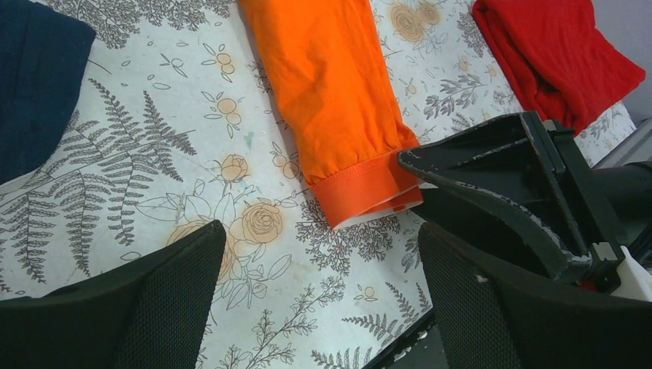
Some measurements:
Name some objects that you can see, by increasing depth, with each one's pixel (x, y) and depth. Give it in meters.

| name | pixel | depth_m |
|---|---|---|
| dark blue folded cloth | [44, 52] | 0.166 |
| red folded cloth | [552, 54] | 0.387 |

